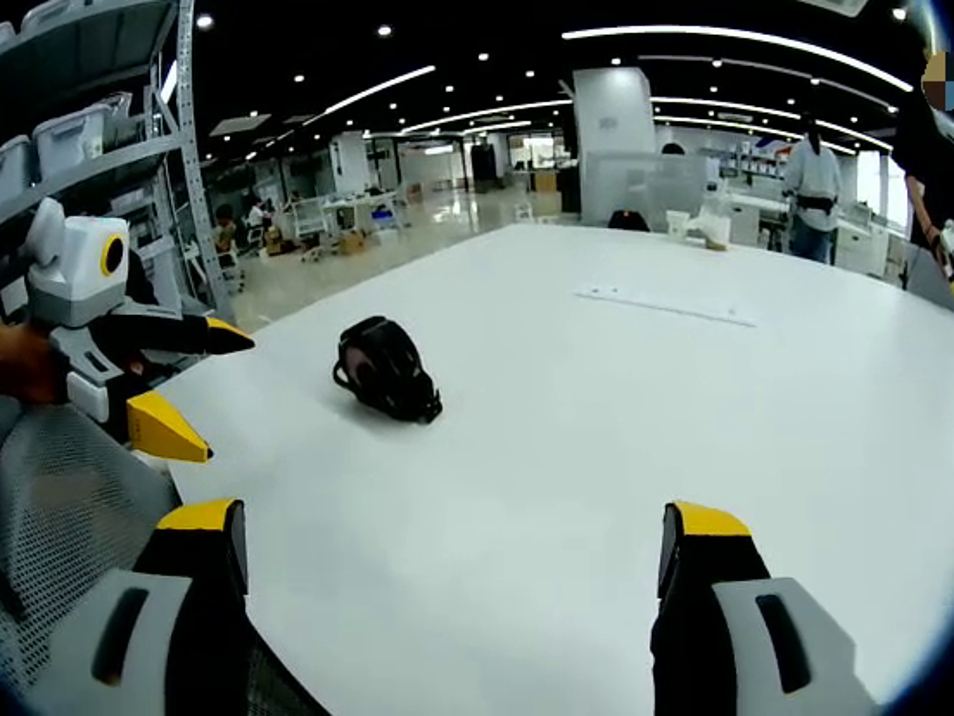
How long is it, the tape measure @ (x=386, y=369)? roughly 115 mm
Camera distance of the tape measure @ (x=386, y=369)? roughly 312 mm
